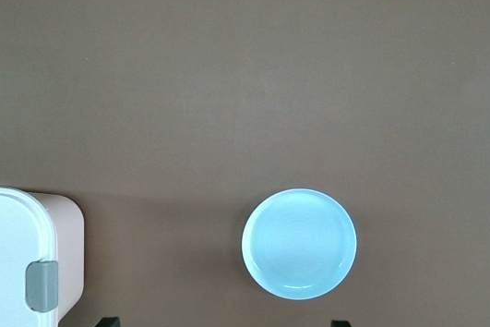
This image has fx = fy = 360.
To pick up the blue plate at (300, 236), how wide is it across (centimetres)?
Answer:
18 cm
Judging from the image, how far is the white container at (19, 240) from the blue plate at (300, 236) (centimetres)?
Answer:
40 cm
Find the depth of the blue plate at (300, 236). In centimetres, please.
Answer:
59 cm
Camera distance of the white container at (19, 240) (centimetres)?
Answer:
44 cm
